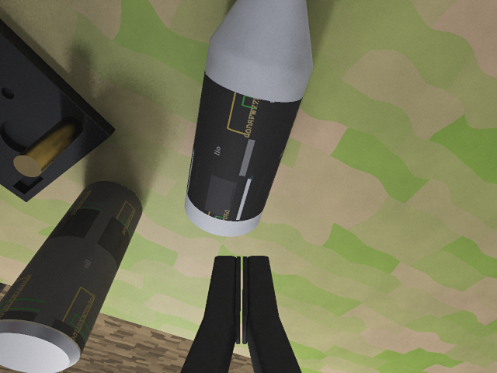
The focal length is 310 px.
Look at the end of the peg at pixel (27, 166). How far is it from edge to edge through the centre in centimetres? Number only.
1.5
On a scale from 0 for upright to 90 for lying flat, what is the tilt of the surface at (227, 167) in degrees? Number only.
78
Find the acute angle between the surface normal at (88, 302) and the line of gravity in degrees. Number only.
90
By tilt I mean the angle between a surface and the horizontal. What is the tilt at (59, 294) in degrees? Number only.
90
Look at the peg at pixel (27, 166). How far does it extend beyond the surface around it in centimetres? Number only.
5.5
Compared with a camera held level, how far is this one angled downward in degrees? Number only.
54
